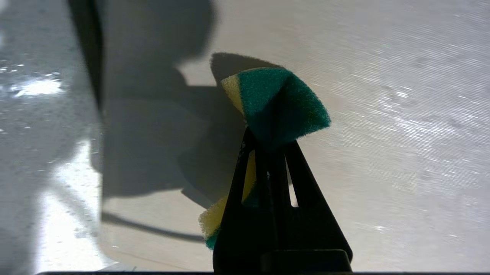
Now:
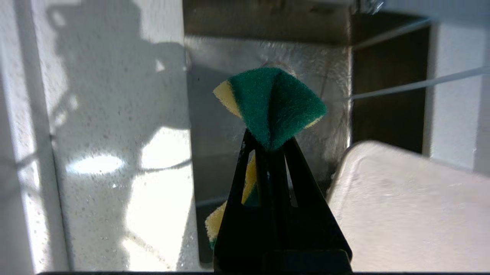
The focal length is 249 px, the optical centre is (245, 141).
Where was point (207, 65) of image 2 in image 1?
out of view
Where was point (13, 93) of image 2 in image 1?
out of view
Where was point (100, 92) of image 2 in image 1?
out of view
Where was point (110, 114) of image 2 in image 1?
out of view
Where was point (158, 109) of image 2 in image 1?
out of view
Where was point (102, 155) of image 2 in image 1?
out of view
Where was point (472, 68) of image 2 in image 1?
out of view
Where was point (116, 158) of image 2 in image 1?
out of view
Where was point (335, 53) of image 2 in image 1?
out of view
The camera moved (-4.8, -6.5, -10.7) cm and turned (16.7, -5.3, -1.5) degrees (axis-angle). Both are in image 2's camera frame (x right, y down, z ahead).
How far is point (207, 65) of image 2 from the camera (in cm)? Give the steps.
Same point in image 1: out of view, so can't triangulate
Depth by eye ~ 55.8 cm
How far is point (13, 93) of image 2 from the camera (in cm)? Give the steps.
Same point in image 1: out of view, so can't triangulate
Depth by eye ~ 25.6 cm
